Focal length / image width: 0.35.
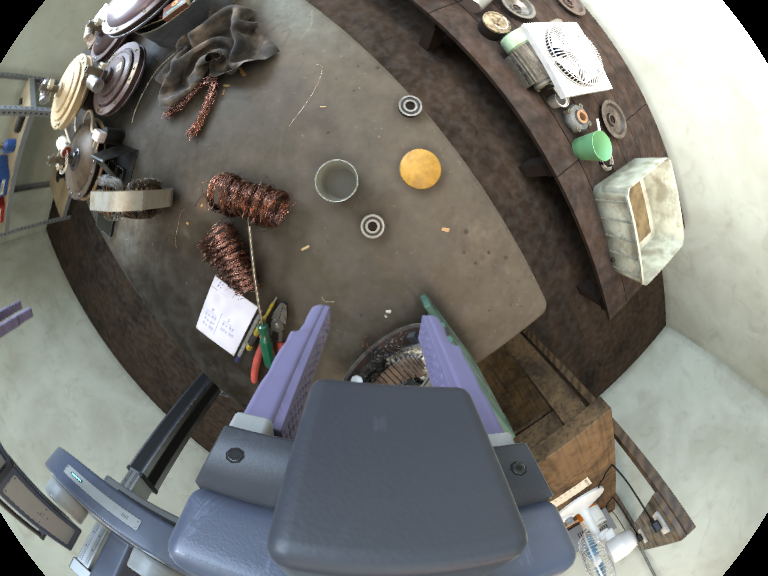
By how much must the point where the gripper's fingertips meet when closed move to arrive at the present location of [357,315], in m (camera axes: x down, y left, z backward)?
(0.024, 0.039, -0.275)

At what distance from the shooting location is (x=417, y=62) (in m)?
0.889

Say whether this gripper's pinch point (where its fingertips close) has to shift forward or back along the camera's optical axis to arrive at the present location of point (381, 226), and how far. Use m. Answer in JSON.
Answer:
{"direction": "forward", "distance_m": 0.220}

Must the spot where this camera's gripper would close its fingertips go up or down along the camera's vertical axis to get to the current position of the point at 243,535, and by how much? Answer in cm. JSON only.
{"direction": "down", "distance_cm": 2.2}

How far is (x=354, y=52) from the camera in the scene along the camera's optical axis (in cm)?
30.4

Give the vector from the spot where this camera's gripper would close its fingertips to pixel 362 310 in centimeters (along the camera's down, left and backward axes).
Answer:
(1.5, 3.0, -27.2)

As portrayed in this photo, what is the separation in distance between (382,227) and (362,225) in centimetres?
3.0

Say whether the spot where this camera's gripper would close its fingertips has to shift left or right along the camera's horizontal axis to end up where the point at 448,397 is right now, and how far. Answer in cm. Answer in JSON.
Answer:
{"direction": "right", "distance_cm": 1.7}

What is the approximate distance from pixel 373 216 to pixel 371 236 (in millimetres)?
30

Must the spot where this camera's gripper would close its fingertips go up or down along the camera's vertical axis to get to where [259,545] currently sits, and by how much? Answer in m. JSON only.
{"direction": "down", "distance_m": 0.023}

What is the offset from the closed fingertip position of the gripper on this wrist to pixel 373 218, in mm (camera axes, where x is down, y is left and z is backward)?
(-124, 10, -216)

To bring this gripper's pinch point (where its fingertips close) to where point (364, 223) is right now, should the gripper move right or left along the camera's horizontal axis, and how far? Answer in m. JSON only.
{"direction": "left", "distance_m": 0.023}

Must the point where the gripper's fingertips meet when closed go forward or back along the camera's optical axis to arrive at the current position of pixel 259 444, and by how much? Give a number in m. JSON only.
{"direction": "back", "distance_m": 0.116}

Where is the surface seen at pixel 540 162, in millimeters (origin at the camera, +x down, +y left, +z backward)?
(-506, -631, -871)

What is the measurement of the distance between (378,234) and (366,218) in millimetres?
30

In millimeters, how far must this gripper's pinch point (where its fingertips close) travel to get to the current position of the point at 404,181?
274

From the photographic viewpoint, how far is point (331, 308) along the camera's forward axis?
1.434ft

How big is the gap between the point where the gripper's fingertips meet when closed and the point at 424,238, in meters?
0.265

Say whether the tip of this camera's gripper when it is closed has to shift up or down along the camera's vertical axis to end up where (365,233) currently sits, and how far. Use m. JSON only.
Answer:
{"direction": "up", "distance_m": 0.102}

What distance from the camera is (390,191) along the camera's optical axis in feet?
1.249
